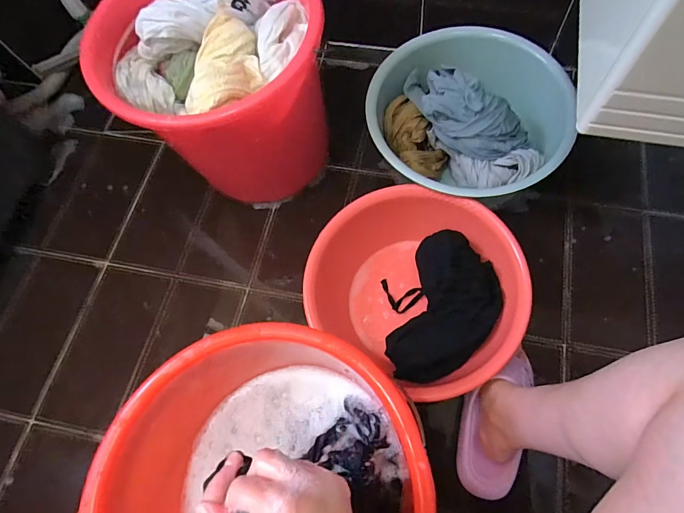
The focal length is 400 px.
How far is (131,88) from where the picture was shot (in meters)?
0.64

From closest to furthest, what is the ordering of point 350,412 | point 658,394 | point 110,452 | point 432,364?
point 658,394, point 110,452, point 350,412, point 432,364

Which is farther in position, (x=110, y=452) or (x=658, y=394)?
(x=110, y=452)

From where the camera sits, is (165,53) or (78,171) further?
(78,171)

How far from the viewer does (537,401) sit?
0.47 m

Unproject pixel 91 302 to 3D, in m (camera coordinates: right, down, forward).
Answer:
(-0.482, 0.089, 0.843)

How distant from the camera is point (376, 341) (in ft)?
2.42

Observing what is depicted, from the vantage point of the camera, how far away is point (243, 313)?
80.9cm

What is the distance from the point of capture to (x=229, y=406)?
1.950 feet

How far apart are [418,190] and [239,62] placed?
344mm

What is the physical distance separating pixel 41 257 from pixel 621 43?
3.519 ft

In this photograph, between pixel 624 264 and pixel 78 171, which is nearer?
pixel 624 264

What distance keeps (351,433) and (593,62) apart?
55.4 centimetres

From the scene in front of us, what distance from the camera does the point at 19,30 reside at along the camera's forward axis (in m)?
0.94

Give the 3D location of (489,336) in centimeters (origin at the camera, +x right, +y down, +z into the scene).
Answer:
(25.1, 13.5, 65.2)

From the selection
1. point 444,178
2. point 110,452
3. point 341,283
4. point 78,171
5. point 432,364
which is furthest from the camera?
point 78,171

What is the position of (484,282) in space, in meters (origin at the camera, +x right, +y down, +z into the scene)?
(0.256, 0.047, 0.686)

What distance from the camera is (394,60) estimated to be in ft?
2.55

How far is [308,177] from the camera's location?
0.84 meters

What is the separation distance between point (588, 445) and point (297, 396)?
37.3 centimetres

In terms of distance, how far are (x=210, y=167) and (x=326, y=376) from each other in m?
0.43

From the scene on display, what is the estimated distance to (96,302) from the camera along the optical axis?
839mm

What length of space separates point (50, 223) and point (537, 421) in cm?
101.7
